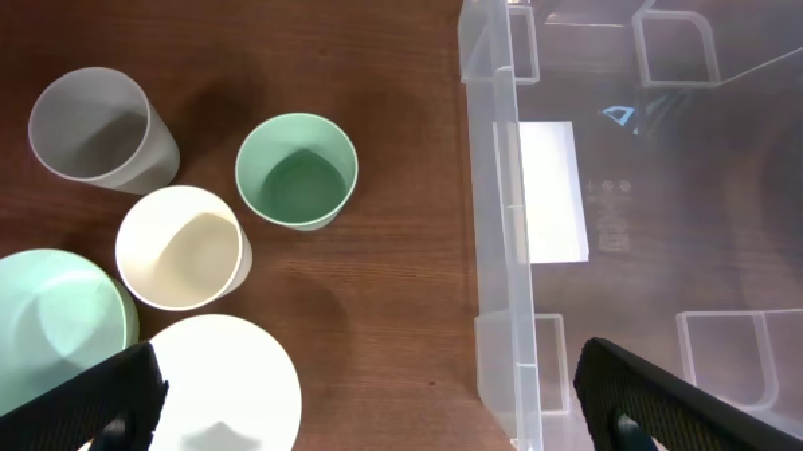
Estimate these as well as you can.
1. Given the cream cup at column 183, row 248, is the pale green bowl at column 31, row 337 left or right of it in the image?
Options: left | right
left
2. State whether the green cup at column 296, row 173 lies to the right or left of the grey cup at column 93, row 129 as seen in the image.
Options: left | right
right
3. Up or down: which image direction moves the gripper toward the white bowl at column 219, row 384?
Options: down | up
down
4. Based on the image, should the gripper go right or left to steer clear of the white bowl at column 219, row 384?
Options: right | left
right
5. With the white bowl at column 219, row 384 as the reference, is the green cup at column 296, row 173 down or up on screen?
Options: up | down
up
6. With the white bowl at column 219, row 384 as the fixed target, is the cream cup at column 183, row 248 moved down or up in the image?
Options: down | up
down
